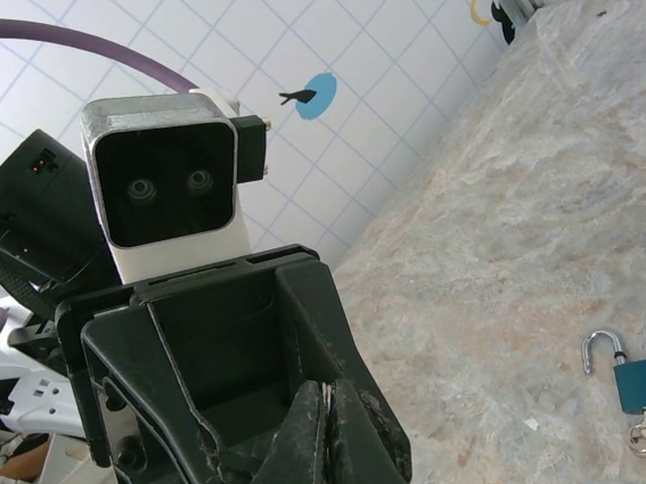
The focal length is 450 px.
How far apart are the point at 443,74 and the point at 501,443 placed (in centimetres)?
62.1

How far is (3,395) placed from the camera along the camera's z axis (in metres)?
0.39

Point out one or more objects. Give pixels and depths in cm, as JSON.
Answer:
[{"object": "small blue padlock", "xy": [640, 379], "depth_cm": 32.5}]

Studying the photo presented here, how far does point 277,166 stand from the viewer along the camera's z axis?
2.417 ft

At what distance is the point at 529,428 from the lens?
37.6 centimetres

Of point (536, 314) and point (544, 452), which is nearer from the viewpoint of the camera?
point (544, 452)

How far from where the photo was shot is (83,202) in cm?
20.0

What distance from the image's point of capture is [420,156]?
0.81m

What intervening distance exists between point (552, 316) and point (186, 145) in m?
0.40

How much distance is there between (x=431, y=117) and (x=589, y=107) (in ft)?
0.99

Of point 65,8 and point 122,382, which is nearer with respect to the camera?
point 122,382

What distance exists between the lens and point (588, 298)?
0.40 m

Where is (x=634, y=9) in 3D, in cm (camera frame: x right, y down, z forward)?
(40.2, -30.0, 57.4)

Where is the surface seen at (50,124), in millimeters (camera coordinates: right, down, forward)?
(-370, -160, 596)

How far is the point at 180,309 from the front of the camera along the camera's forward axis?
0.15 meters

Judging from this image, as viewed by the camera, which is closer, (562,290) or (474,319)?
(562,290)

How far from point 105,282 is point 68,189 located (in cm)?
4.6

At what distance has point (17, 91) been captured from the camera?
57.3cm
